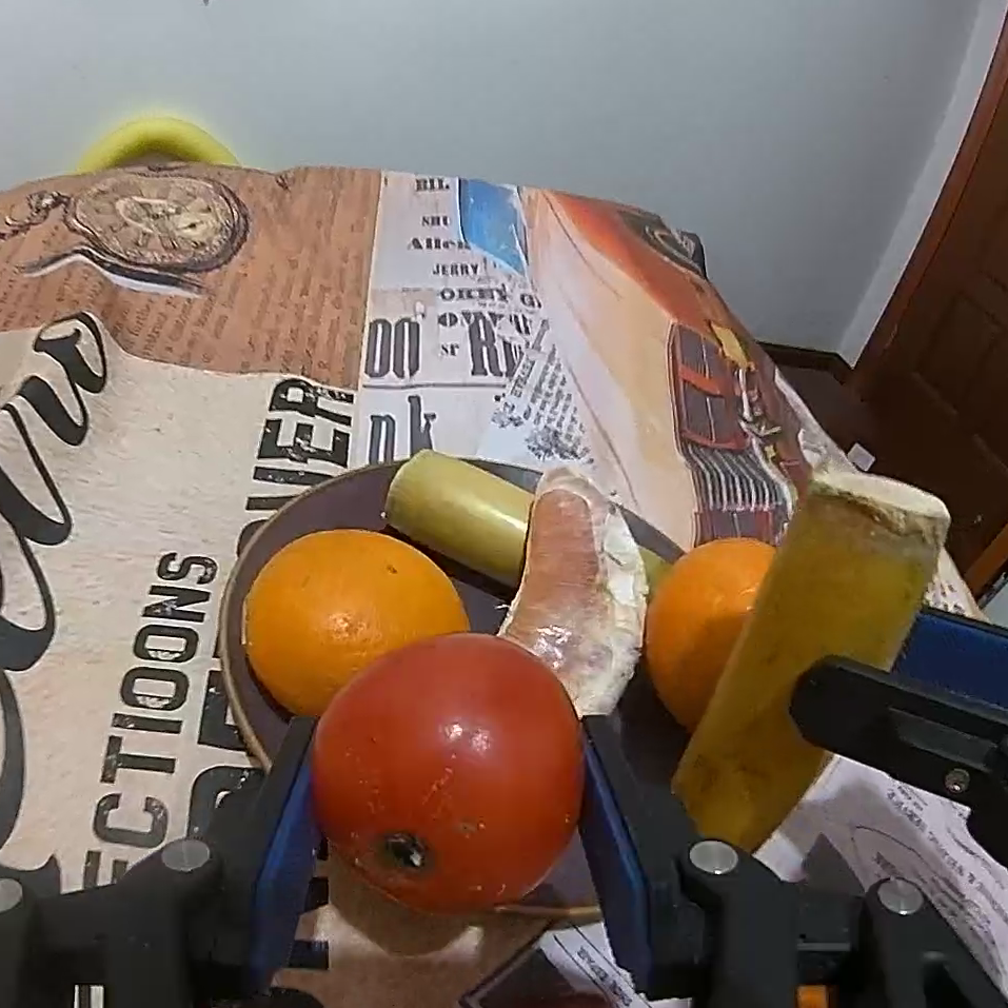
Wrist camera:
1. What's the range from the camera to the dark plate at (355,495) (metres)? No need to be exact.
0.25 m
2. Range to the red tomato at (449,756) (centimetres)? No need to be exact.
9 cm
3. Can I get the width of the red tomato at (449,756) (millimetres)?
42 mm
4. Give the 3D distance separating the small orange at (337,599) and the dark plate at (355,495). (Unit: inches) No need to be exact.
4 in
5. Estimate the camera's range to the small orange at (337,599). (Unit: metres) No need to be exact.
0.17 m
